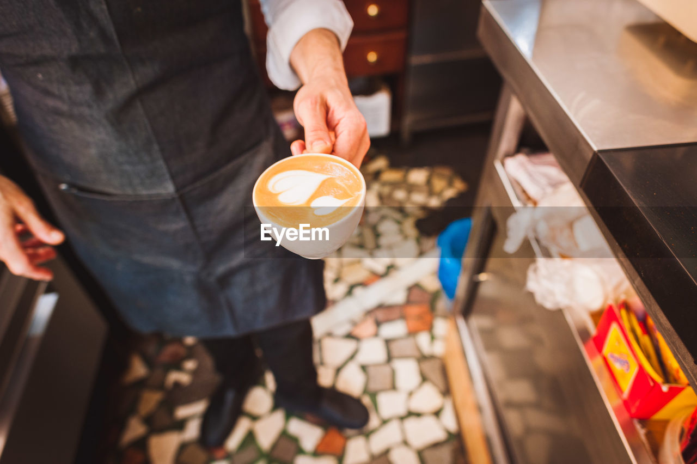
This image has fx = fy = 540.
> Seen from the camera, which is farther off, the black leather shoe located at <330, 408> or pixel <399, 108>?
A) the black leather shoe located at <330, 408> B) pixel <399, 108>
B
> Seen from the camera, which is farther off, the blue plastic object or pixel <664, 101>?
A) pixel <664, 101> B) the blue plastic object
B
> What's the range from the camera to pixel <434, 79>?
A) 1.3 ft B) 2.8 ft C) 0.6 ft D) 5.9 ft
D
